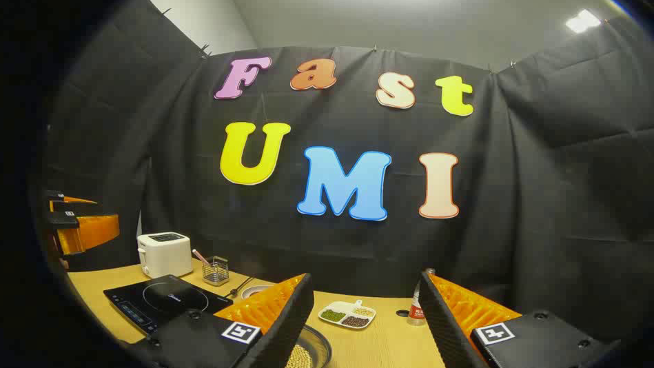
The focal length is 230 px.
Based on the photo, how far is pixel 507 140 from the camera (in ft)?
2.553

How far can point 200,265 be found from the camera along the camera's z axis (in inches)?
32.19

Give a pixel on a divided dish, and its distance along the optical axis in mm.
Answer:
(346,315), 588 mm

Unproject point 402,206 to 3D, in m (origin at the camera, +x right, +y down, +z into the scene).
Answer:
(0.302, 0.103, 0.848)

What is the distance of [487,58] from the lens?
143.1 centimetres

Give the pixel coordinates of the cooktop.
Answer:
(164, 303)

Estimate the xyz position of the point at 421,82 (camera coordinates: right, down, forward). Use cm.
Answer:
(46.5, -60.8, 96.7)

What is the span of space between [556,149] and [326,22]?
7.639 feet

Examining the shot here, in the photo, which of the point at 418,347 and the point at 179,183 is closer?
the point at 418,347

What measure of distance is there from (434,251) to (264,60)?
4.806 ft

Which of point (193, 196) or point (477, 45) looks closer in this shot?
point (193, 196)

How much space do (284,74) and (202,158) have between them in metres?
0.653

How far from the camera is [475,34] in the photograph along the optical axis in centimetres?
126.5

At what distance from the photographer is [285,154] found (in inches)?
37.92

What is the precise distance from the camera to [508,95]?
82.9cm

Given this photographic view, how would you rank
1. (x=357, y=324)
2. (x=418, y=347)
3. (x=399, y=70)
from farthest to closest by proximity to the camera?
1. (x=399, y=70)
2. (x=357, y=324)
3. (x=418, y=347)

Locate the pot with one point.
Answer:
[309, 357]

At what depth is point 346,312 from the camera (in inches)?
23.83

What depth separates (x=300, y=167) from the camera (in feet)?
3.089

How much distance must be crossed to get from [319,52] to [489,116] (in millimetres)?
1022
